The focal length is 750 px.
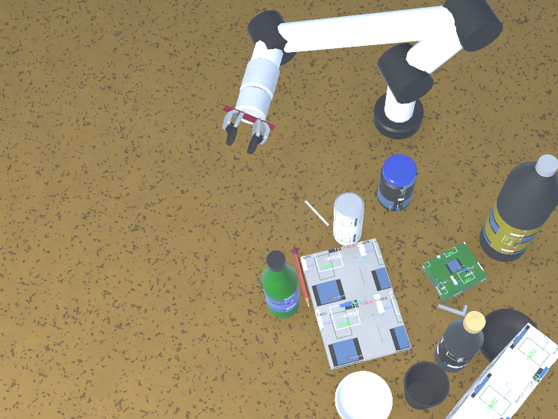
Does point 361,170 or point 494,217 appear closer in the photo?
point 494,217

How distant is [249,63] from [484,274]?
585 millimetres

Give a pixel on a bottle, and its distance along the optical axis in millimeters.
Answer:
(521, 208), 1173 millimeters

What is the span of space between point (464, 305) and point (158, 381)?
0.564 m

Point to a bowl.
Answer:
[363,400]

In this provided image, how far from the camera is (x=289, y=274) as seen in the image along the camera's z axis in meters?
1.214

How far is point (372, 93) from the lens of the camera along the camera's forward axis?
1540mm

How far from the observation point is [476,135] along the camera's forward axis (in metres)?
1.486

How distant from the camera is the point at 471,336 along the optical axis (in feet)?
3.702

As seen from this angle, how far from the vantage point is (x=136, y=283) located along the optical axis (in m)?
1.402

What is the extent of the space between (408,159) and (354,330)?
32.0 centimetres

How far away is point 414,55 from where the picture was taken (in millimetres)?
1323

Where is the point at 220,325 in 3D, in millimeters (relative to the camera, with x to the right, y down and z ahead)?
(-108, 211, 1360)

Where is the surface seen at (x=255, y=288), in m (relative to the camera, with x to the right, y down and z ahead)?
(-0.044, 0.146, 1.385)

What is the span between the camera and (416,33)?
1.314 m

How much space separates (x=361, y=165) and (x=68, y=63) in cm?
67.5

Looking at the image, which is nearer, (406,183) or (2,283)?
(406,183)

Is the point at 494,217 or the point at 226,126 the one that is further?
the point at 226,126

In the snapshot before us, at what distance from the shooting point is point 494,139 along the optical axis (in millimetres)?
1481
